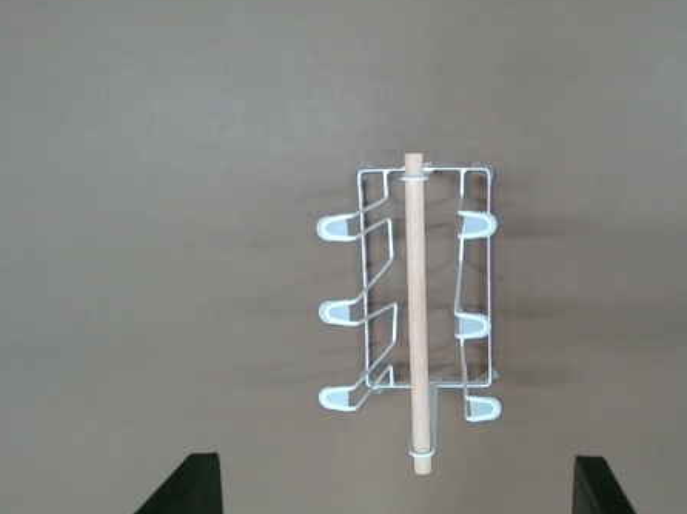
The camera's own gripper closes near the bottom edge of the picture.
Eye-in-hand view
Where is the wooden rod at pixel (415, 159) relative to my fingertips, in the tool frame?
Left by 0.2 inches, up by 4.6 inches, forward by 10.9 inches

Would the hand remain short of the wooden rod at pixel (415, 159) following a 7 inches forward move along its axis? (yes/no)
Yes

